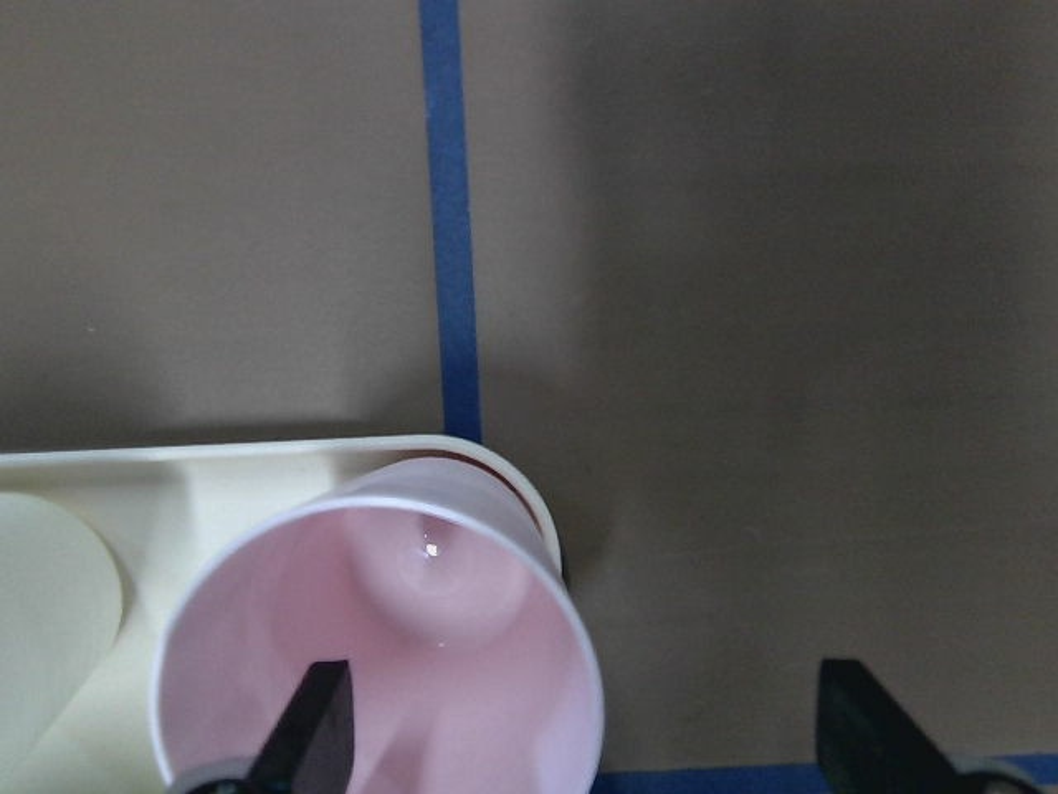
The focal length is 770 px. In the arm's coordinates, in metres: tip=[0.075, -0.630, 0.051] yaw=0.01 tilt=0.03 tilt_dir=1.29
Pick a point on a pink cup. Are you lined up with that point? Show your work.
Pink cup: at (417, 574)
Where the gripper would land: (592, 675)
Gap right in the picture ≈ -0.044 m
Gap up in the picture ≈ 0.006 m
Picture right, in the arm's axes = (cos(yaw), sin(yaw)) = (cos(0.01), sin(0.01)) = (1.000, 0.010)
Picture up, in the arm's axes = (-sin(yaw), cos(yaw)) = (-0.010, 1.000)
Move = gap right × picture right + gap up × picture up = -0.044 × (1.000, 0.010) + 0.006 × (-0.010, 1.000) = (-0.044, 0.006) m
Goal = tip + move = (0.075, -0.630) + (-0.044, 0.006) = (0.031, -0.624) m
Length of the move = √((-0.044)² + 0.006²) = 0.044 m
Lined up (within 0.02 m)? 0.044 ≥ 0.02, so no
